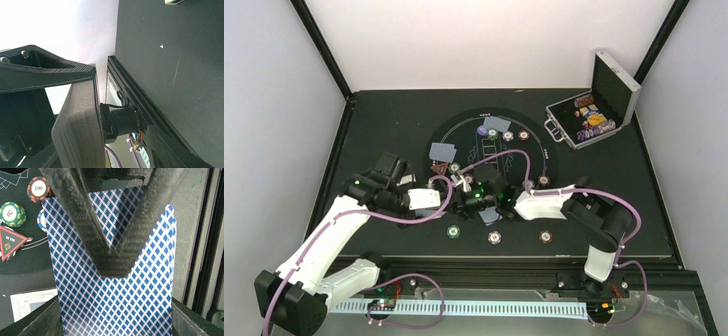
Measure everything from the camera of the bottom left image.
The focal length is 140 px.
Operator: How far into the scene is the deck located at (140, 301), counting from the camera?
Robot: 72 millimetres.
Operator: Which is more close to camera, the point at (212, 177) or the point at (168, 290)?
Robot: The point at (168, 290).
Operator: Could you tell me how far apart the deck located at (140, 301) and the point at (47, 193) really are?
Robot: 233 millimetres.
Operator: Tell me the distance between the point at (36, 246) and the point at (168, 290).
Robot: 244 millimetres.
